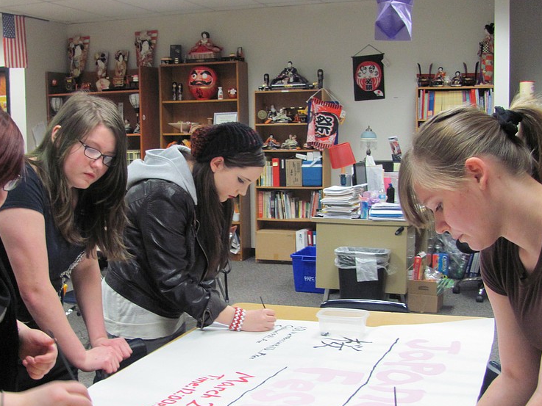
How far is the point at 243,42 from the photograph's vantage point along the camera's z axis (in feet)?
23.7

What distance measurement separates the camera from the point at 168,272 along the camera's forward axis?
1947mm

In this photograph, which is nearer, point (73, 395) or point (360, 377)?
point (73, 395)

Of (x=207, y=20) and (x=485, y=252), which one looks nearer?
(x=485, y=252)

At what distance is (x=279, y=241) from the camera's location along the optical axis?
22.5ft

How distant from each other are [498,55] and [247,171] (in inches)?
182

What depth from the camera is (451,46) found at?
259 inches

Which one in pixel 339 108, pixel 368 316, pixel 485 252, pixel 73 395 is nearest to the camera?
pixel 73 395

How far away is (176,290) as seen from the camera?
6.37 feet

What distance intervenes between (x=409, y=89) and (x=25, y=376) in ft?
18.9

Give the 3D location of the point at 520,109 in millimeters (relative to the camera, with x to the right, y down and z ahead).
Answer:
(495, -185, 1285)

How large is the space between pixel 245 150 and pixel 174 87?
5.46m

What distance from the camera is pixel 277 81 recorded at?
22.6ft

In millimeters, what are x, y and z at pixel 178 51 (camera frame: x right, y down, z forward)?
(-1065, -1746, 7193)

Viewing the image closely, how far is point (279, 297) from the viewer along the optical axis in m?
5.40

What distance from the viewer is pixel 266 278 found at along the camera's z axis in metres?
6.19

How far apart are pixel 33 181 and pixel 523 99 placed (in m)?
1.21

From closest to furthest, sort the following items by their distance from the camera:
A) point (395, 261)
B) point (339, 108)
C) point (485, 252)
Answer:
point (485, 252) < point (395, 261) < point (339, 108)

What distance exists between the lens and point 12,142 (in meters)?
1.07

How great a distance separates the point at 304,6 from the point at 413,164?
19.9ft

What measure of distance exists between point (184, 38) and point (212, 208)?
569cm

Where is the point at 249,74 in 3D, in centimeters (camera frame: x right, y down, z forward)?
(-25, -148, 726)

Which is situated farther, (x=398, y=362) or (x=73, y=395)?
(x=398, y=362)
